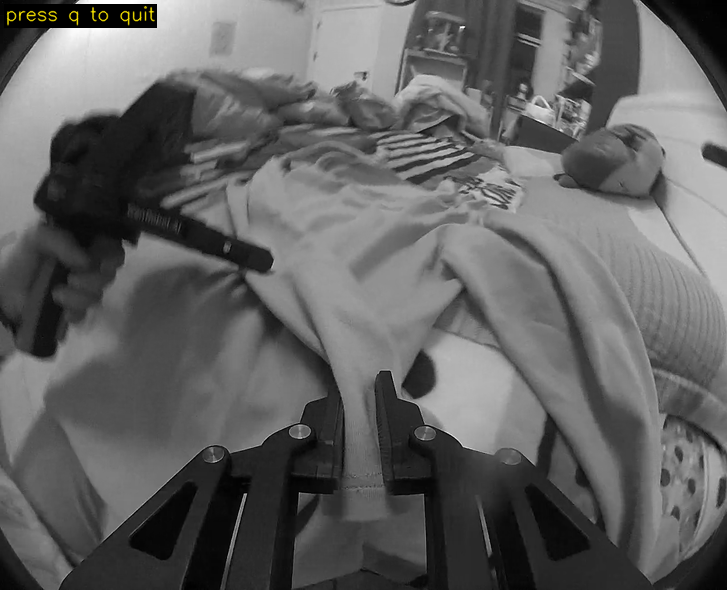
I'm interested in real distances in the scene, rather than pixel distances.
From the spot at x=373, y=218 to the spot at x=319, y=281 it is 149 mm.
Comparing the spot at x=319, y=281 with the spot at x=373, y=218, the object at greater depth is the spot at x=373, y=218.
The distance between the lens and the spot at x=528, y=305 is 173 mm.
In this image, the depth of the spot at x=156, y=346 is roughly 150 mm.
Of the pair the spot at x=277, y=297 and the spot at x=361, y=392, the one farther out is the spot at x=277, y=297.
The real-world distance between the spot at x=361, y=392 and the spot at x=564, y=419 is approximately 126 mm.
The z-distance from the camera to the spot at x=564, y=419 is 124 mm.
